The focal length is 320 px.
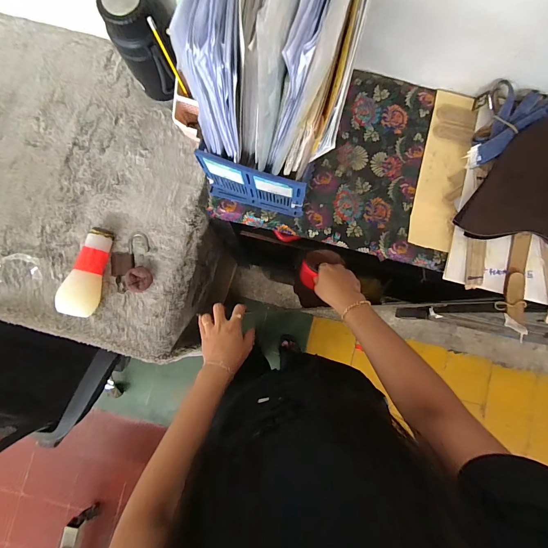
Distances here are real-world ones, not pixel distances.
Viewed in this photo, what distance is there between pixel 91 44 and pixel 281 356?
3.654 feet

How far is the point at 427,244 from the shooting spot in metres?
0.576

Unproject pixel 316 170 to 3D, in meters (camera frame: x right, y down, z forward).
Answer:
(0.077, -0.189, 0.588)

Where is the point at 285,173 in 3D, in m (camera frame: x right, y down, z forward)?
(0.016, -0.141, 0.453)

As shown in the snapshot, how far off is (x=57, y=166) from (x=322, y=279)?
0.595 m

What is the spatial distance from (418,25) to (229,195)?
40.7 centimetres

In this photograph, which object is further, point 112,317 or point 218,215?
point 112,317

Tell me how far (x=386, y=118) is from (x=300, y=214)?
246mm

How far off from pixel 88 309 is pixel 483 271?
28.92 inches

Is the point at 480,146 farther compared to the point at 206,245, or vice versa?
the point at 206,245

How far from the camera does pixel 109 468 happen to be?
1321 millimetres

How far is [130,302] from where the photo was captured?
0.650 meters

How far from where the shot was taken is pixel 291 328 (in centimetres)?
144.0

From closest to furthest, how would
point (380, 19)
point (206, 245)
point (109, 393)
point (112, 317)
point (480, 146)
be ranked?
point (380, 19)
point (480, 146)
point (112, 317)
point (206, 245)
point (109, 393)

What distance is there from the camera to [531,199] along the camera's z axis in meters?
0.559

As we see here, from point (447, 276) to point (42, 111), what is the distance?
87.7 cm

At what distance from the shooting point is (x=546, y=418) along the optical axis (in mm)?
1335

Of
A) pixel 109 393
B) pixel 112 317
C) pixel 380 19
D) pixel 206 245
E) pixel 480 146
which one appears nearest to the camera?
pixel 380 19

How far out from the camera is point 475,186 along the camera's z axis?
569 millimetres

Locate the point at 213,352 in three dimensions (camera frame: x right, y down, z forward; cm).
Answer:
(-9.8, 12.7, 52.2)

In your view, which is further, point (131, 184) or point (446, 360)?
point (446, 360)

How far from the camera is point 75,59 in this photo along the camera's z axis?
0.694m

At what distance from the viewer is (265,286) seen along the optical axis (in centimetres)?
140.1
